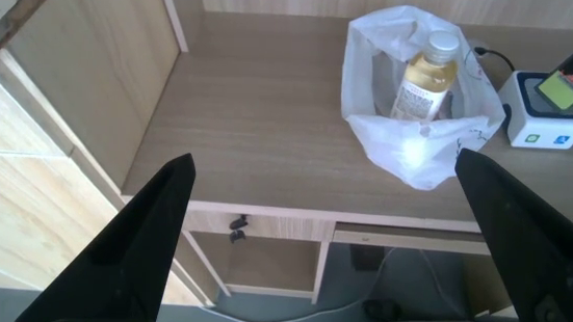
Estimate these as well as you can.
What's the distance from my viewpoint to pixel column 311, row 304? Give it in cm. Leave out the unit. 108.8
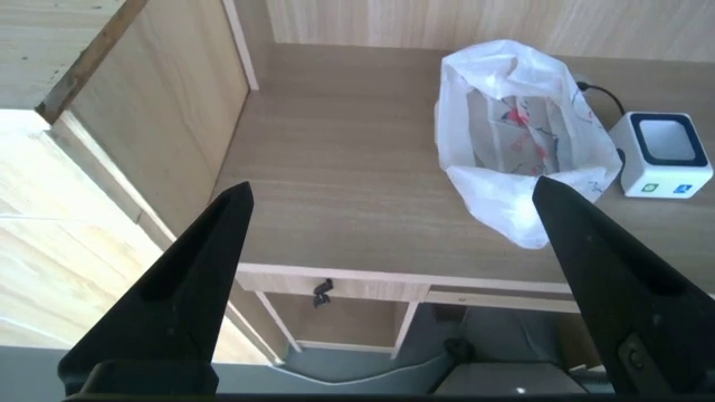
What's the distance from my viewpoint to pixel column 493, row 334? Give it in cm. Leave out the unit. 112.2
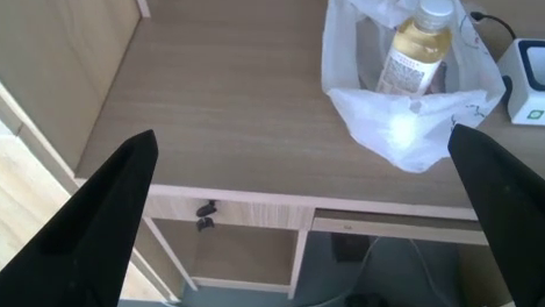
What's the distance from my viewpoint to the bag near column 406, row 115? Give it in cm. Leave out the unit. 43.5
